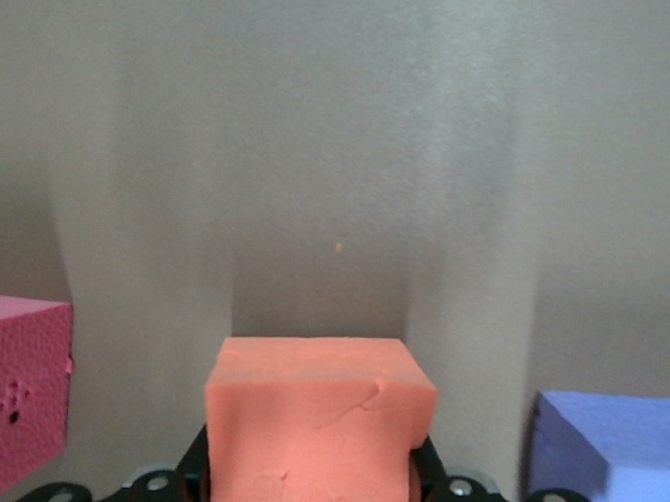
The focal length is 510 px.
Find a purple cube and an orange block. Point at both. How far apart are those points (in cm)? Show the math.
Purple cube: at (647, 476), depth ≈ 13.5 cm
Orange block: at (312, 463), depth ≈ 13.8 cm
Difference in the image plane ≈ 9.0 cm
Depth difference = 13.8 - 13.5 = 0.3 cm
Distance = √(difference in the image plane² + depth difference²) = √(9.0² + 0.3²) = 9.0 cm
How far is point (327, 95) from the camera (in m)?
0.184
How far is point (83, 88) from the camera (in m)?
0.189
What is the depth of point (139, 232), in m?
0.193
